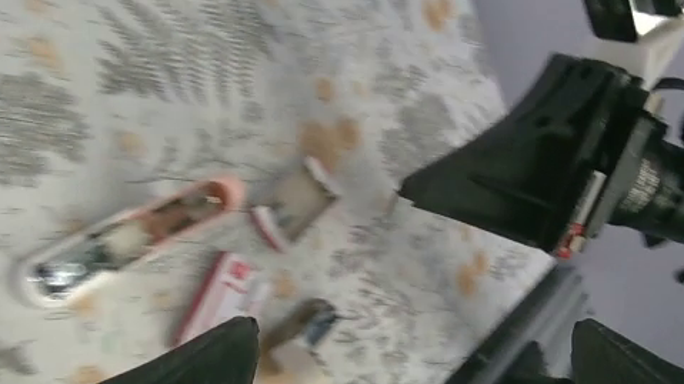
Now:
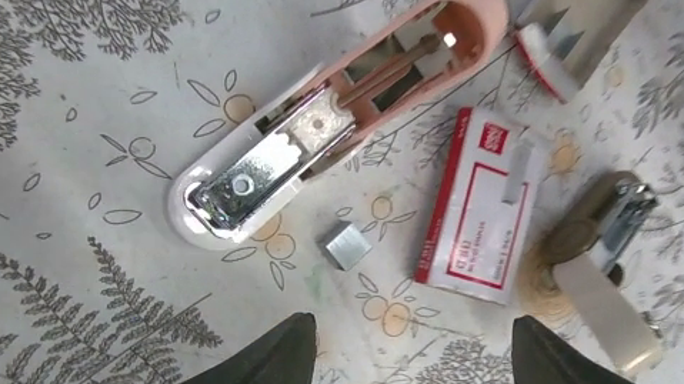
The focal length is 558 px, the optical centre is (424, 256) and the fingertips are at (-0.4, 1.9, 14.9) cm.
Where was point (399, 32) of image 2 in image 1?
[182, 196]
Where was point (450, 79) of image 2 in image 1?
[212, 220]
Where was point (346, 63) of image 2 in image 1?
[147, 210]
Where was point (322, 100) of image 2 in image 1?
[132, 226]
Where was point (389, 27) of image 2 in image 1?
[176, 195]
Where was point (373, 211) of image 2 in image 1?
[154, 302]
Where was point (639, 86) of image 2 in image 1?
[331, 251]
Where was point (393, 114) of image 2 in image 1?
[174, 242]
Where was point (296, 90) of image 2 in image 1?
[115, 220]
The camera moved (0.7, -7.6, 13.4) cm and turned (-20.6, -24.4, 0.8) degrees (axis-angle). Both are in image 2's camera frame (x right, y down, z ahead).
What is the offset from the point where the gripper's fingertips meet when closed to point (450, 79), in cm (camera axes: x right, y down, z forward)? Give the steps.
Match in image 1: (212, 220)
Lens distortion: small
Without the rotation = (212, 220) rotated by (20.6, 24.4, -0.8) degrees = (452, 13)
Shift in y = 13 - 79 = -66 px
Pixels from centre = 13 - 256 = -243 px
Depth = (focal length · move down - pixels from centre · move ahead) / shift = (558 · (-7.6) - (-243) · 13.4) / (-66) = (-4240.8 - (-3256.2)) / (-66) = -984.6 / (-66) = 14.9 cm
Right of the camera = (x - centre x) · depth / focal length = (450 - 424) · 14.9 / 558 = 0.7 cm
Down from the camera = (y - centre y) · depth / focal length = (79 - 256) · 14.9 / 558 = -4.7 cm
From the fingertips = (right, down, depth) - fingertips = (0.7, -4.7, 14.9) - (-0.4, 1.9, 14.9) = (1.1, -6.6, 0.0) cm
Is that point where the fingertips would close? no
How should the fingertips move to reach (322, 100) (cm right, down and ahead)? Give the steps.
Match in image 1: (132, 226)
Lens distortion: small
Without the rotation = (132, 226) rotated by (20.6, 24.4, -0.8) degrees = (381, 28)
Shift in y = 28 - 100 = -72 px
Pixels from centre = 28 - 256 = -228 px
Depth = (focal length · move down - pixels from centre · move ahead) / shift = (558 · (-7.6) - (-228) · 13.4) / (-72) = (-4240.8 - (-3055.2)) / (-72) = -1185.6 / (-72) = 16.5 cm
Right of the camera = (x - centre x) · depth / focal length = (322 - 424) · 16.5 / 558 = -3.0 cm
Down from the camera = (y - centre y) · depth / focal length = (100 - 256) · 16.5 / 558 = -4.6 cm
From the fingertips = (right, down, depth) - fingertips = (-3.0, -4.6, 16.5) - (-0.4, 1.9, 14.9) = (-2.6, -6.5, 1.6) cm
Is that point where the fingertips would close? no
